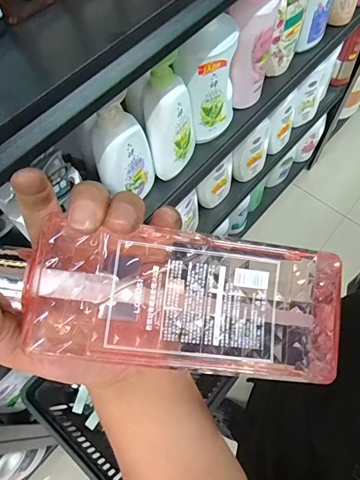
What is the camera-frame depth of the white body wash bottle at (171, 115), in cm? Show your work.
Opposite edges: (160, 61), (177, 175)
Physical span across the line of sight ≈ 19.7 cm
Span in pixels = √((177 − 160)² + (175 − 61)²) = 115 px
Focal length ≈ 370 px
Depth = focal length × physical span / span in pixels = 370 × 19.7 / 115 = 63.4 cm
